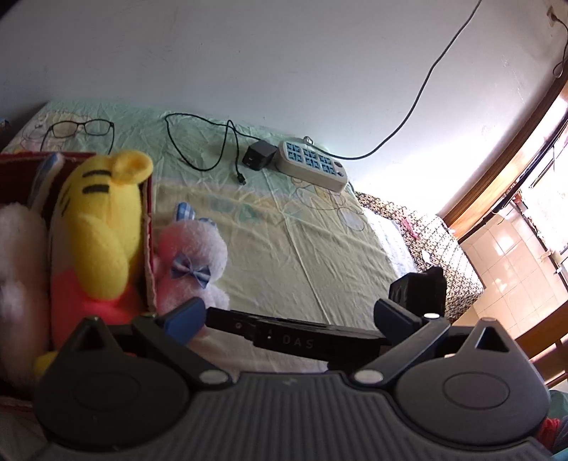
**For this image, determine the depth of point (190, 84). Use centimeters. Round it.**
About 49 cm.

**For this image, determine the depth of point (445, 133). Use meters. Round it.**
About 0.82 m.

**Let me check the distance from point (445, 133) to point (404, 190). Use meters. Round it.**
About 0.30 m.

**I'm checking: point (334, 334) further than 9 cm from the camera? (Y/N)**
Y.

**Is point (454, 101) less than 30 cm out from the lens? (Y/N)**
N.

